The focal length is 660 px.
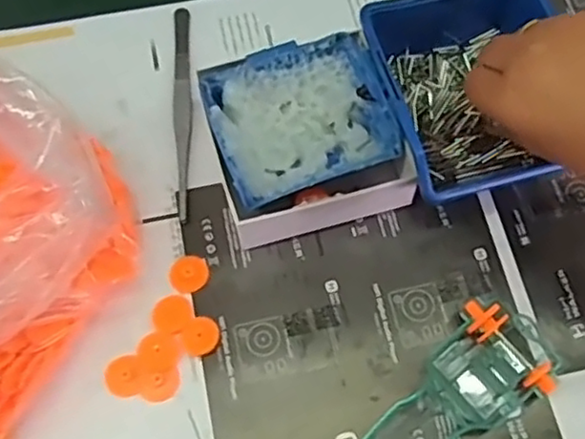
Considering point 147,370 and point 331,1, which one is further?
point 331,1

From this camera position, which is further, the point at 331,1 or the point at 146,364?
the point at 331,1

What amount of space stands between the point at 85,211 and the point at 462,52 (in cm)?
25.7

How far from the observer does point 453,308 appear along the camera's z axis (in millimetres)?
376

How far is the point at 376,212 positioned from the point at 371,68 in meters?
0.09

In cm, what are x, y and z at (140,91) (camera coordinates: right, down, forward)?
(-9.9, -8.4, 43.7)

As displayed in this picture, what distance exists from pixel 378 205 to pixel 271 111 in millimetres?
87

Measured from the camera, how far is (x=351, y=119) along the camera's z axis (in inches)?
16.01

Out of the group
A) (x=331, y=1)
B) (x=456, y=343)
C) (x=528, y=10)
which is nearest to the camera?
(x=456, y=343)

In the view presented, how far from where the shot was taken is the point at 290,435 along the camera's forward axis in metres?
0.35

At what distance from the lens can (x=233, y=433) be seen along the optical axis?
354 mm

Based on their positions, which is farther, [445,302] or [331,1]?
[331,1]

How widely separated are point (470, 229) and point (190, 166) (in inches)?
6.95

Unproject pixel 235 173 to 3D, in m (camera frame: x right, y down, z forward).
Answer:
(-0.031, -0.025, 0.364)

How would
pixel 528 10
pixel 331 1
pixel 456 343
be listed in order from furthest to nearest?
pixel 331 1 > pixel 528 10 > pixel 456 343

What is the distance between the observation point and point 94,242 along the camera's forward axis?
0.34 metres

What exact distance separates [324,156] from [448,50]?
0.367 feet

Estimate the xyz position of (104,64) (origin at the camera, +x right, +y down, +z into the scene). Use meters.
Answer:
(-0.123, -0.102, 0.441)

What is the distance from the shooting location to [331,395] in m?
0.36

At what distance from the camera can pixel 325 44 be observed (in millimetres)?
395

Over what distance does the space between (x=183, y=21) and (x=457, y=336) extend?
10.94 inches

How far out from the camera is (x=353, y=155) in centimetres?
39.8

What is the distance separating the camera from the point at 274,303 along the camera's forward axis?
38.1cm
